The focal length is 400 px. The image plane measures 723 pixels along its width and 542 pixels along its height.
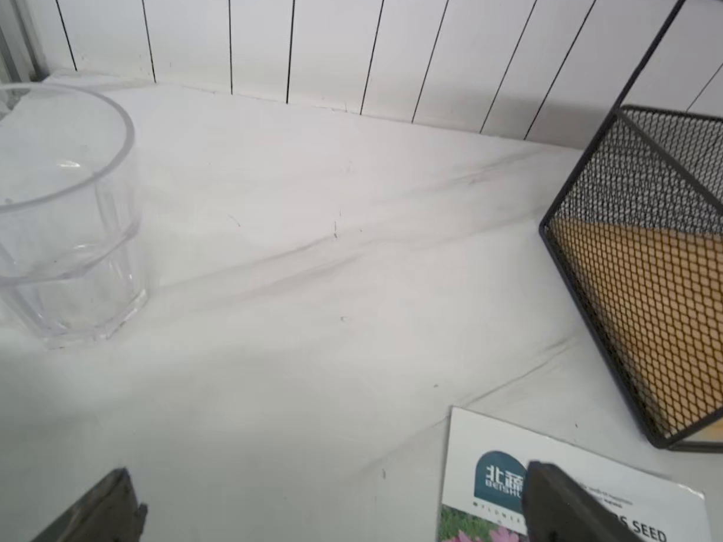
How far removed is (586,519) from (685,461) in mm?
194

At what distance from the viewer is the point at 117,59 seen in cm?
34.8

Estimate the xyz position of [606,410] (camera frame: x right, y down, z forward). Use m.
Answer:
(0.126, 0.068, 0.230)

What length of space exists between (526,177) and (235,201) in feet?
0.857

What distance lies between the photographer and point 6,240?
11.4 centimetres

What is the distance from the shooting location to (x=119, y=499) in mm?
93

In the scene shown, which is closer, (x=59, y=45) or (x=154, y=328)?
(x=154, y=328)

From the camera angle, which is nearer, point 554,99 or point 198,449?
point 198,449

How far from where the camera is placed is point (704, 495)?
0.213 meters

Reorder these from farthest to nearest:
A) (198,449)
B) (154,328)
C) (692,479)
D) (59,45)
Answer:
1. (59,45)
2. (692,479)
3. (154,328)
4. (198,449)

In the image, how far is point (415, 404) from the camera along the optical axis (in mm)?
202

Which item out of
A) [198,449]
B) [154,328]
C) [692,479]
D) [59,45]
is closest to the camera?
[198,449]

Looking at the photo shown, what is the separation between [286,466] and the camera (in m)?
0.168

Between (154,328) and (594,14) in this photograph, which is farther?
(594,14)

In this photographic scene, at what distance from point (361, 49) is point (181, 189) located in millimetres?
219

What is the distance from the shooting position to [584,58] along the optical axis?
39.3 centimetres

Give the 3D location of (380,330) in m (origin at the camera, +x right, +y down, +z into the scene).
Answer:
(0.009, 0.030, 0.224)

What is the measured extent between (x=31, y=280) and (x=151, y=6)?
30.5 cm

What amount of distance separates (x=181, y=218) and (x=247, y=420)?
5.13 inches

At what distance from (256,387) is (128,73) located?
1.124ft

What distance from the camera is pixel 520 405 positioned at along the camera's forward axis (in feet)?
0.715

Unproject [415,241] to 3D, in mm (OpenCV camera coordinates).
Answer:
(35, -19, 279)

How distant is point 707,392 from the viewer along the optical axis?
8.35 inches
